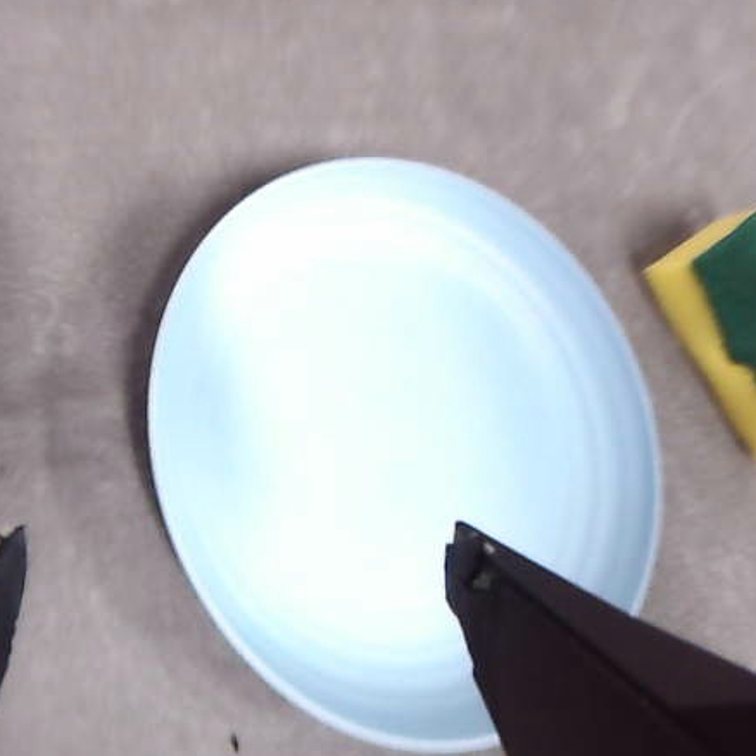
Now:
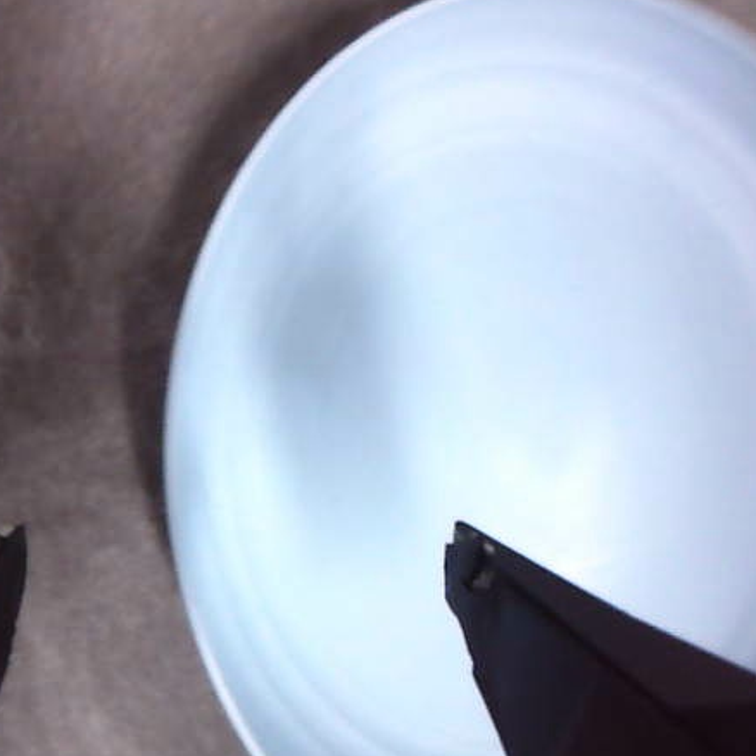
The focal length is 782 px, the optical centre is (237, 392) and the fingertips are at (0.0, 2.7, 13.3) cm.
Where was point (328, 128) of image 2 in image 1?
[237, 247]
